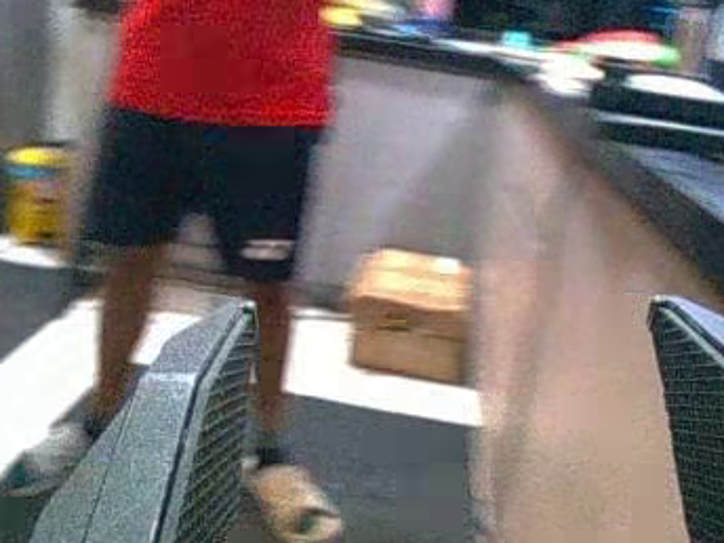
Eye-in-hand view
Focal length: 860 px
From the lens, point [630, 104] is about 948 mm away.
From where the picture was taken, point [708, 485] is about 95 mm away.
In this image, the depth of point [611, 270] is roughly 957 mm.
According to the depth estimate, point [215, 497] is 88 mm from the camera.
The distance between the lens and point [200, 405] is 87 mm.
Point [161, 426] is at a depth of 84 mm.
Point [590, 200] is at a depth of 1085 mm.
